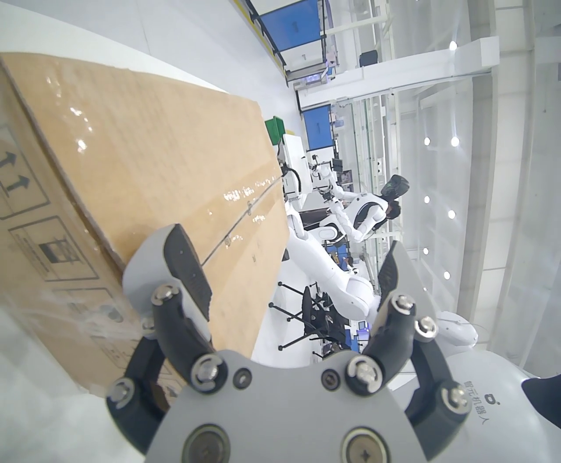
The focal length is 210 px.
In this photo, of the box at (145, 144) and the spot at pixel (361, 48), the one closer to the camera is the box at (145, 144).
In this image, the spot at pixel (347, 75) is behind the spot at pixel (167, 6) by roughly 3.5 metres.
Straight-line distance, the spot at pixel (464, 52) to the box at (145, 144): 5.7 metres.
